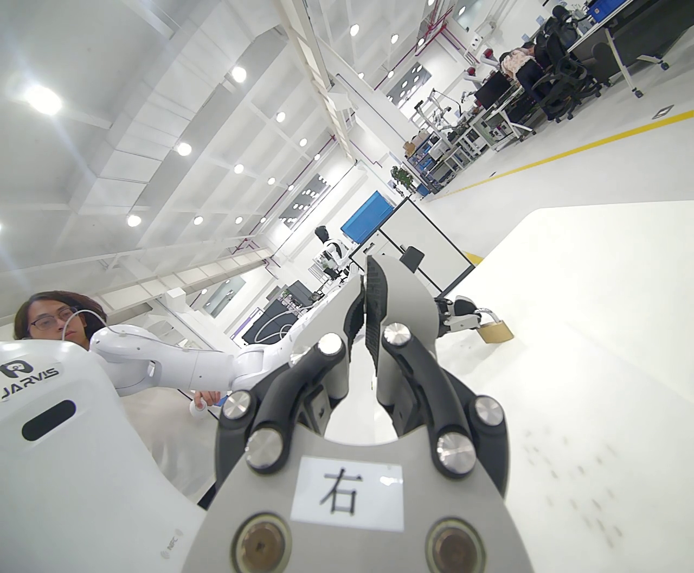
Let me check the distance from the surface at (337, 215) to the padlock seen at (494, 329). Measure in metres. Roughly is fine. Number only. 5.51
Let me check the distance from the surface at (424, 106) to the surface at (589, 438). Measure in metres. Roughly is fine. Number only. 6.71
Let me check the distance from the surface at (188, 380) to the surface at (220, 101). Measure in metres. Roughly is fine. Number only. 3.75
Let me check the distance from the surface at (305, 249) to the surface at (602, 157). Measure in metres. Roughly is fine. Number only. 4.75
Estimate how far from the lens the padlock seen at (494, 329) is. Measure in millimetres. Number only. 385
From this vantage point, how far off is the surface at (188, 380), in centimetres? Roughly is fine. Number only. 56
